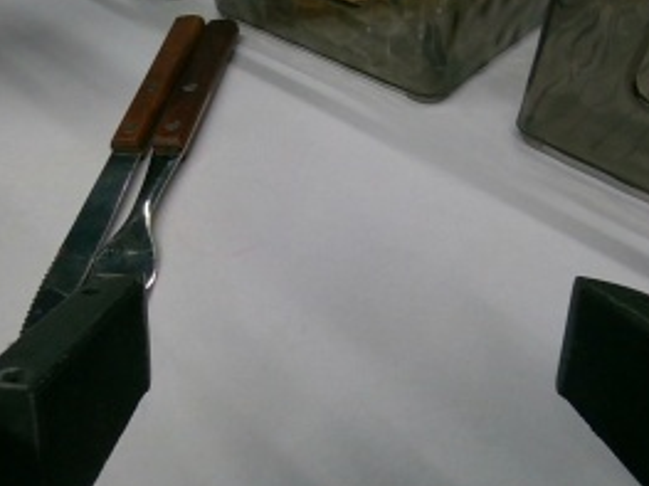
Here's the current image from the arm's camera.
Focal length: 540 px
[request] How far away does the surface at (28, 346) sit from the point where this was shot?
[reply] ~2.7 in
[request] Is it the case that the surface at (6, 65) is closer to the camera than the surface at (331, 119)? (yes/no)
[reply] no
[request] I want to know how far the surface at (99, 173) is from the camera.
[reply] ~8.1 in
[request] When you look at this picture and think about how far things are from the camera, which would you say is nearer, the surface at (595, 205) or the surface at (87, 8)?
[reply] the surface at (595, 205)
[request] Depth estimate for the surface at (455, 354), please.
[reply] ~5.9 in
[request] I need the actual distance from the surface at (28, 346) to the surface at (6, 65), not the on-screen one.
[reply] ~10.6 in
